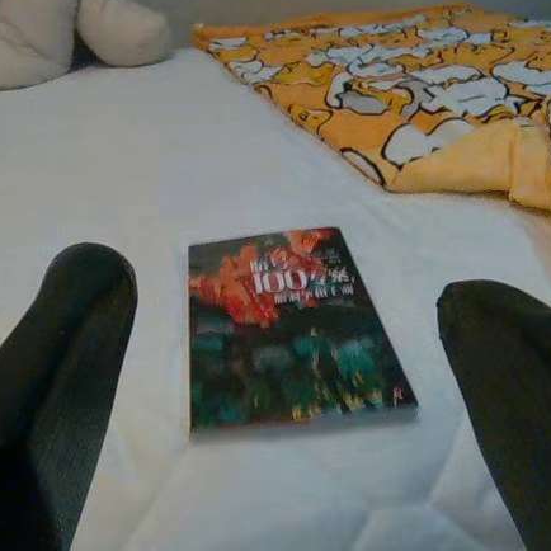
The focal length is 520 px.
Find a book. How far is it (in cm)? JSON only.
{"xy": [288, 342], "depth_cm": 36.7}
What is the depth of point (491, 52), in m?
0.94
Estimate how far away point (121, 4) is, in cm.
110.0
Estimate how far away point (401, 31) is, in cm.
116.3
